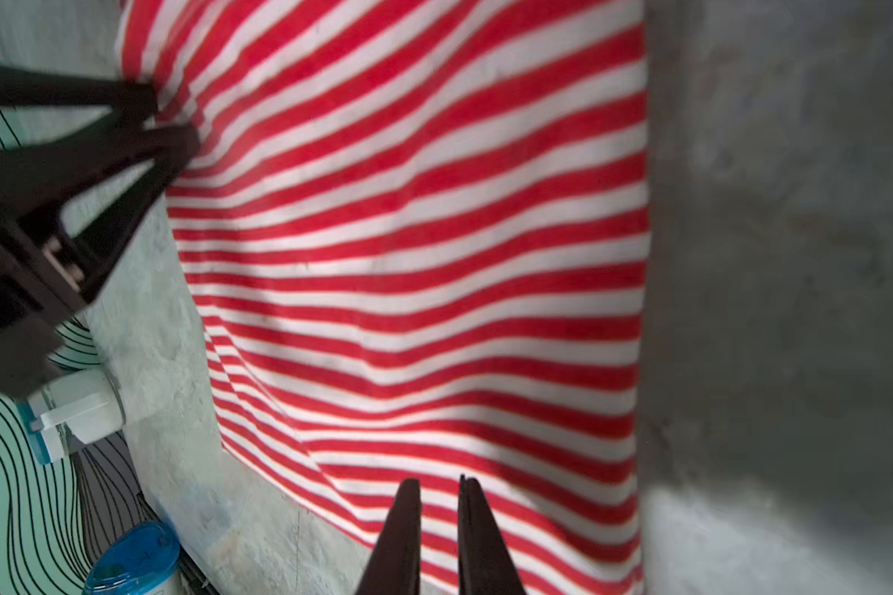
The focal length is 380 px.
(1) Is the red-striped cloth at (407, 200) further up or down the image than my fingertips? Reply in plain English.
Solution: The red-striped cloth at (407, 200) is further up in the image.
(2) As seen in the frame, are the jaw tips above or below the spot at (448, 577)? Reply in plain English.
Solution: In the frame, the jaw tips are above the spot at (448, 577).
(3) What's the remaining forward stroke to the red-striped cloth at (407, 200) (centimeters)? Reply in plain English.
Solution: In the pointing direction, the distance still to close between the jaws and the red-striped cloth at (407, 200) is 3.3 cm.
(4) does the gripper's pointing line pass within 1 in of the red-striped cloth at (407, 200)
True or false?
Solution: false
